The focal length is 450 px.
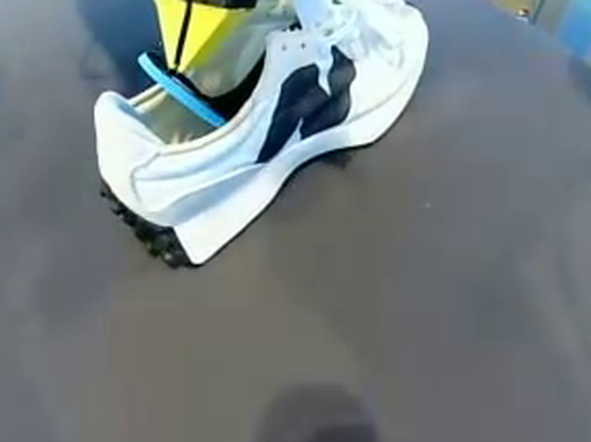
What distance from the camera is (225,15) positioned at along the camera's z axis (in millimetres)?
186

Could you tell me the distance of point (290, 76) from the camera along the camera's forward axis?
0.243m

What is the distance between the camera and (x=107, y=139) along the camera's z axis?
0.226 meters

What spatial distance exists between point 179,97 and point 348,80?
0.110m

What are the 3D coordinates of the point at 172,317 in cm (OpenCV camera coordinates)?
(-8.2, 6.0, 28.1)

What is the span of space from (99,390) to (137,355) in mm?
37

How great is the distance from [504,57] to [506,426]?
1.152 ft

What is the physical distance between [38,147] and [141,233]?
0.658 ft

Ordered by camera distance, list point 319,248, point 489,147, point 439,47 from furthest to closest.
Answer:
1. point 439,47
2. point 489,147
3. point 319,248

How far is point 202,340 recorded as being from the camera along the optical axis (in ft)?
0.887

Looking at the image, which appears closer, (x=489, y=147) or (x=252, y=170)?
(x=252, y=170)

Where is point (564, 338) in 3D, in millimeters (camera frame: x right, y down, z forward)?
(177, 72, 245)

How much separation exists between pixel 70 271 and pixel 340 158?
0.222 m

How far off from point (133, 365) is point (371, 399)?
15.6 cm

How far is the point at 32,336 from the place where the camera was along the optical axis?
28.6 centimetres

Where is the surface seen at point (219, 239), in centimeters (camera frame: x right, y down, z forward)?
(-5.1, 1.1, 29.6)

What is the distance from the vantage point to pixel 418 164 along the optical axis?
326 mm

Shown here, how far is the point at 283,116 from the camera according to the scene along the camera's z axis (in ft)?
0.848

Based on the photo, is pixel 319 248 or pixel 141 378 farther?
pixel 319 248

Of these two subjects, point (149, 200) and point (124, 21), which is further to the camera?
point (124, 21)

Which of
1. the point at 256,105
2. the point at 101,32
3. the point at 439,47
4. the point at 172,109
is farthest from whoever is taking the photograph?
the point at 101,32

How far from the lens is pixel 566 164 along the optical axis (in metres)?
0.320

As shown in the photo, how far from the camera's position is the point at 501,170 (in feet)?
1.046
